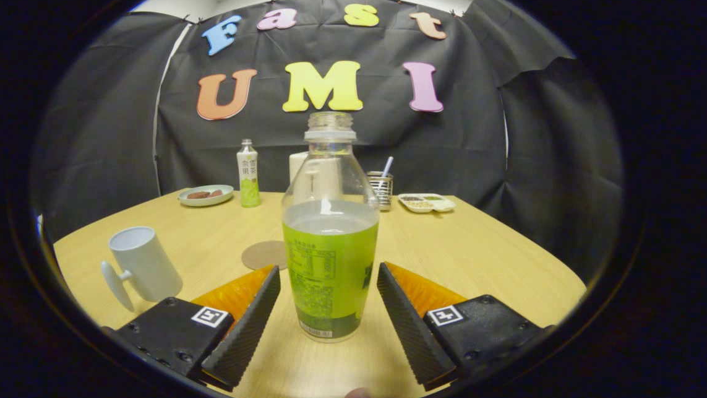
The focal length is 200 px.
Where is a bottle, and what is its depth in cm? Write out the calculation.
Pixel: (328, 203)
Edges: (282, 226), (377, 226)
Apparent size = 377 - 282 = 95 px
Physical size ≈ 5.9 cm
Distance from the camera = focal length · physical size / apparent size = 200 · 5.9 / 95 = 12.4 cm
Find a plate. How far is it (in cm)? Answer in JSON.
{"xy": [422, 203], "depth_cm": 54.3}
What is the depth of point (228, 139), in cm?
78.3
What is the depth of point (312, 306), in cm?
12.1
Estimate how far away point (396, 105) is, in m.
0.714
